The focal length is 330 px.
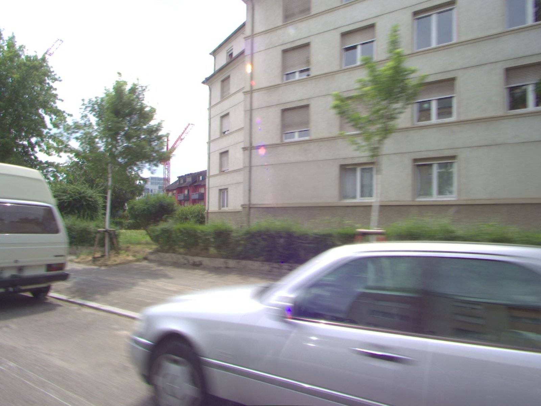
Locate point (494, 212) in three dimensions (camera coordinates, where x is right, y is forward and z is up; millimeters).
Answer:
(8261, 12232, -343)

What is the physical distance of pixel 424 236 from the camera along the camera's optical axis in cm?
706

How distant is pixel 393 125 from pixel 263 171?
438 inches

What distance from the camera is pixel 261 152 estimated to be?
17.8 m

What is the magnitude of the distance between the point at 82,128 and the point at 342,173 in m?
10.7

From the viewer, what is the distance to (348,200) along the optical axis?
15390mm

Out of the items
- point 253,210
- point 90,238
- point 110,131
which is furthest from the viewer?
point 253,210

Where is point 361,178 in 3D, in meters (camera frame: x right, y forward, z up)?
(4.21, 15.30, 1.09)

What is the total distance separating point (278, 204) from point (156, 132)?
723 centimetres

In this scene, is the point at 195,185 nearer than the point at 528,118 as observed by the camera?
No

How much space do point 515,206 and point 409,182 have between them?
12.1 feet

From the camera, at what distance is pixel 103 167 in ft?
38.6

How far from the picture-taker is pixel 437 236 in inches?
268

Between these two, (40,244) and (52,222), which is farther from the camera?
(52,222)

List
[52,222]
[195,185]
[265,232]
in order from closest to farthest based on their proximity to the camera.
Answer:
[52,222]
[265,232]
[195,185]

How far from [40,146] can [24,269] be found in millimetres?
16828

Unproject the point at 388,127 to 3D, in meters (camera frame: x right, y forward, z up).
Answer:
(2.64, 7.46, 1.63)

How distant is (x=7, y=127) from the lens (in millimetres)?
15700

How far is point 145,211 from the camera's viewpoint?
14911 mm

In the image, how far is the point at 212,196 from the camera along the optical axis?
29.3m

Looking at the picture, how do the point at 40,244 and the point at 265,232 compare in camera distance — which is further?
the point at 265,232

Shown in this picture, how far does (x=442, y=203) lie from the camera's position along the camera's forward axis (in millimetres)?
13104

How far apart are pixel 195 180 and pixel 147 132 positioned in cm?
6783
